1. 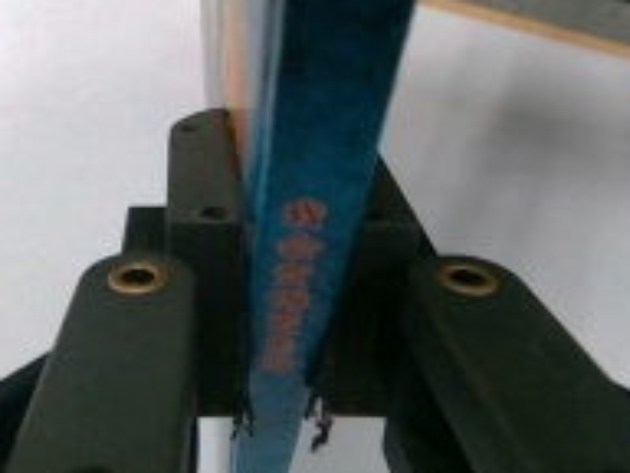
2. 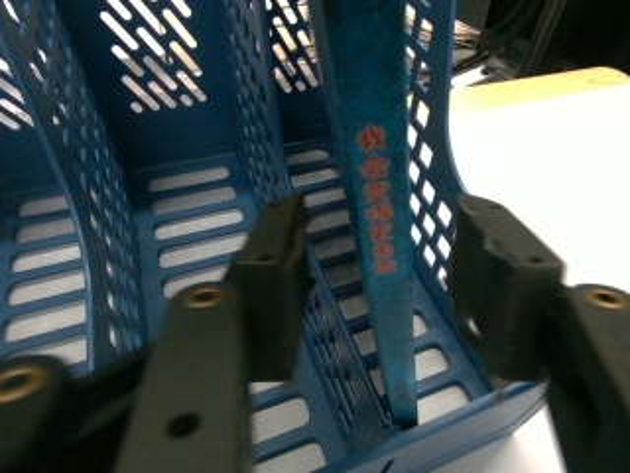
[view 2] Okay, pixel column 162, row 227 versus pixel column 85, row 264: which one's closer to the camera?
pixel column 85, row 264
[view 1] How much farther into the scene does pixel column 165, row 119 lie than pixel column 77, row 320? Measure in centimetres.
26.5 cm
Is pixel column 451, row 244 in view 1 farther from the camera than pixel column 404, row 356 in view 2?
yes
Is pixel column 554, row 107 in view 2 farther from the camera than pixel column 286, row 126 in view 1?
yes
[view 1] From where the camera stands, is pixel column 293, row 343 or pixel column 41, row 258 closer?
pixel column 293, row 343
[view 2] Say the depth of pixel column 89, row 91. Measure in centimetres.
25.7 cm
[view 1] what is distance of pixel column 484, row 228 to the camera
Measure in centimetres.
31.8 cm
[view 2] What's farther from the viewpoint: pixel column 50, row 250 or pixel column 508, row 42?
pixel column 508, row 42
